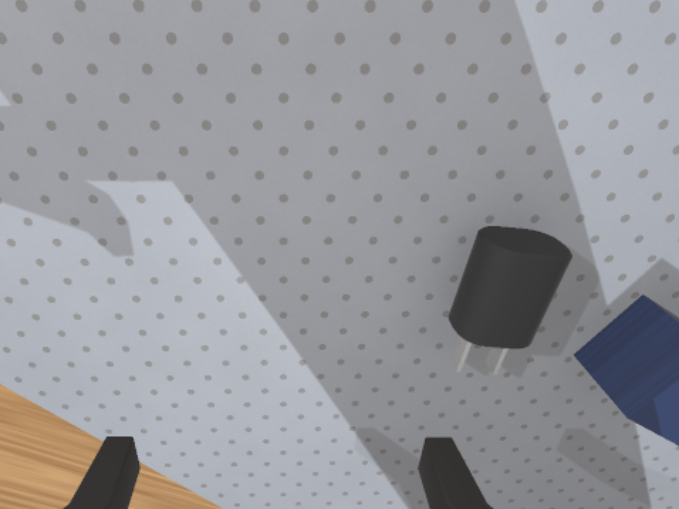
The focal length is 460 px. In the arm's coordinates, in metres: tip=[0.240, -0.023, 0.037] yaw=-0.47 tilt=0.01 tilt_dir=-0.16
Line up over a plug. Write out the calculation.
Plug: at (506, 290)
Spot straight below the gripper: (278, 310)
Gap right in the picture ≈ 0.065 m
Gap up in the picture ≈ 0.020 m
Picture right, in the arm's axes = (cos(yaw), sin(yaw)) = (cos(-0.47), sin(-0.47)) = (0.892, -0.453)
Picture up, in the arm's axes = (-sin(yaw), cos(yaw)) = (0.453, 0.892)
Move = gap right × picture right + gap up × picture up = 0.065 × (0.892, -0.453) + 0.020 × (0.453, 0.892) = (0.067, -0.012) m
Target = tip + move = (0.240, -0.023) + (0.067, -0.012) = (0.307, -0.035) m
Distance to move = √(0.067² + (-0.012)²) = 0.068 m
Lined up already (within 0.02 m)? 0.068 ≥ 0.02, so no
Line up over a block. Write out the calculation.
Block: at (664, 374)
Spot straight below the gripper: (278, 310)
Gap right in the picture ≈ 0.116 m
Gap up in the picture ≈ -0.006 m
Picture right, in the arm's axes = (cos(yaw), sin(yaw)) = (cos(-0.47), sin(-0.47)) = (0.892, -0.453)
Picture up, in the arm's axes = (-sin(yaw), cos(yaw)) = (0.453, 0.892)
Move = gap right × picture right + gap up × picture up = 0.116 × (0.892, -0.453) + (-0.006) × (0.453, 0.892) = (0.101, -0.058) m
Target = tip + move = (0.240, -0.023) + (0.101, -0.058) = (0.341, -0.081) m
Distance to move = √(0.101² + (-0.058)²) = 0.116 m
Lined up already (within 0.02 m)? 0.116 ≥ 0.02, so no
